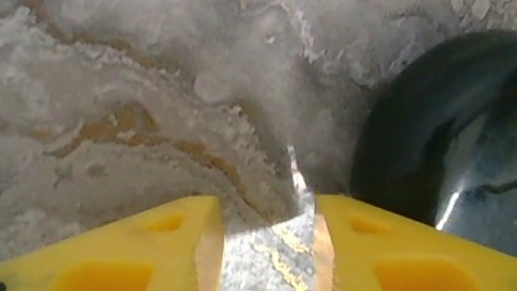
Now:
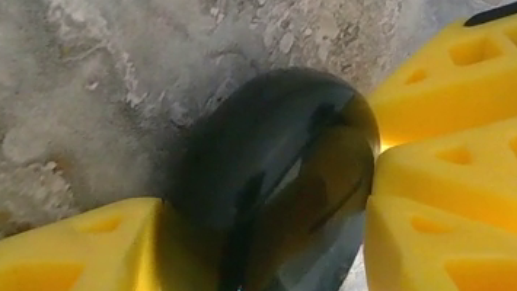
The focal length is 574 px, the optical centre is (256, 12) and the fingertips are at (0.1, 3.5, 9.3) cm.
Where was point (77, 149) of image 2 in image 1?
[260, 97]
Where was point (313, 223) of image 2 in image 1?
[510, 181]
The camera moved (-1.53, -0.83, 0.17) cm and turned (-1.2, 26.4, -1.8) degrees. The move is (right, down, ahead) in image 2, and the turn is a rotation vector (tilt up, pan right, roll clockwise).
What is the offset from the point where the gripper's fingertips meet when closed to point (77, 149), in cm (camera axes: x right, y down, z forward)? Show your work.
Match in image 1: (260, 97)
Lens distortion: small
With the camera's turn undone = (260, 97) rotated by (1.2, -26.4, 1.8) degrees = (-26, 89)
Disparity in x = -26 - 77 = -103 px
Pixels from centre = -26 - 256 = -282 px
Depth = (focal length * move right - pixels from centre * move ahead) / disparity = (574 * (-1.53) - (-282) * 0.17) / (-103) = (-878.22 - (-47.94)) / (-103) = -830.28 / (-103) = 8.1 cm
Right of the camera = (x - centre x) * depth / focal length = (77 - 256) * 8.1 / 574 = -2.5 cm
Down from the camera = (y - centre y) * depth / focal length = (149 - 12) * 8.1 / 574 = 1.9 cm
From the fingertips = (right, down, depth) - fingertips = (-2.5, 1.9, 8.1) - (0.1, 3.5, 9.3) = (-2.6, -1.6, -1.2) cm
Is that point where the fingertips would close? no
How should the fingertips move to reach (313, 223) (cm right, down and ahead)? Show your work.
Match in image 1: (510, 181)
Lens distortion: small
With the camera's turn undone = (510, 181) rotated by (1.2, -26.4, 1.8) degrees = (225, 158)
Disparity in x = 225 - 313 = -88 px
Pixels from centre = 225 - 256 = -31 px
Depth = (focal length * move right - pixels from centre * move ahead) / disparity = (574 * (-1.53) - (-31) * 0.17) / (-88) = (-878.22 - (-5.27)) / (-88) = -872.95 / (-88) = 9.9 cm
Right of the camera = (x - centre x) * depth / focal length = (313 - 256) * 9.9 / 574 = 1.0 cm
Down from the camera = (y - centre y) * depth / focal length = (223 - 12) * 9.9 / 574 = 3.6 cm
From the fingertips = (right, down, depth) - fingertips = (1.0, 3.6, 9.9) - (0.1, 3.5, 9.3) = (0.9, 0.1, 0.6) cm
Is that point where the fingertips would close? maybe
